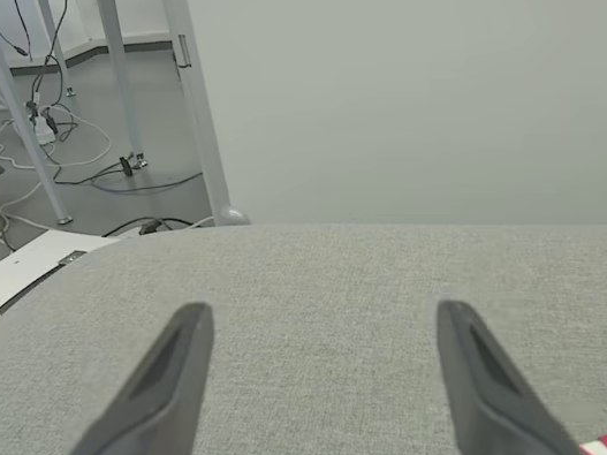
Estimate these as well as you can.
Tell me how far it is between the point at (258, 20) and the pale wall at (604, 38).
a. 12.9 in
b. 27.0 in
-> a
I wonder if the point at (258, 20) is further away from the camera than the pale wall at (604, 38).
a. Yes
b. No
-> a
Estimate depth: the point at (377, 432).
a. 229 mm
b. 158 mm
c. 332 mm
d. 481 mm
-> a
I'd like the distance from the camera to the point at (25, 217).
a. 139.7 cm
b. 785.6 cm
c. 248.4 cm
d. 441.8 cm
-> a
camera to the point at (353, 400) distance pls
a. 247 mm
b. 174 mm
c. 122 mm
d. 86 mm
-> a
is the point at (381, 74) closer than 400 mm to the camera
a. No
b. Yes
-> a
